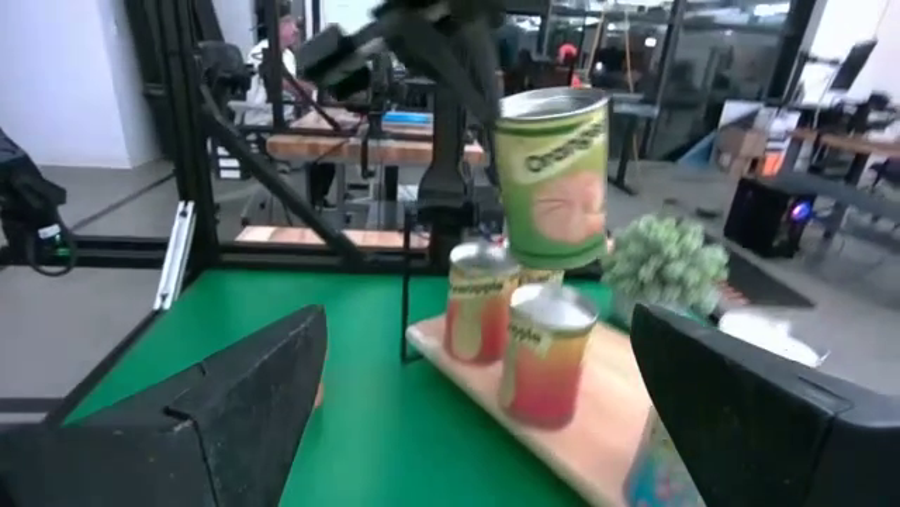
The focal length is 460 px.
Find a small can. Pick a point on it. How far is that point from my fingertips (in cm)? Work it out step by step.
Where the fingertips would meet: pixel (491, 330), depth ≈ 10.9 cm
Small can: pixel (483, 262), depth ≈ 42.6 cm
Forward = object depth − fingertip depth = 42.6 − 10.9 = 31.7 cm
Right of the fingertips ≈ 2.3 cm
Down from the fingertips ≈ -0.9 cm
Distance = √(forward² + right² + down²) = √(31.7² + 2.3² + (-0.9)²) = 31.8 cm
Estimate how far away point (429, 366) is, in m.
0.50
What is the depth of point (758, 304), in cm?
252.3
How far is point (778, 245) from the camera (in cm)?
317.4
